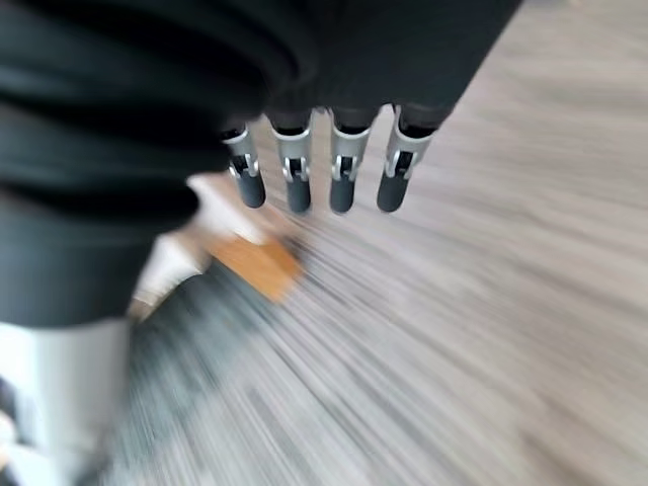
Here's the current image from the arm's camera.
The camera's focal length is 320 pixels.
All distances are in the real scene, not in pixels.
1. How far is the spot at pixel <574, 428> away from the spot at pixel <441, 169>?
61.3 centimetres
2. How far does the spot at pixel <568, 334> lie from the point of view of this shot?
52.3 centimetres
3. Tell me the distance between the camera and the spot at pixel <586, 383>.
47.7 centimetres
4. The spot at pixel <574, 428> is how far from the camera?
45.3 centimetres
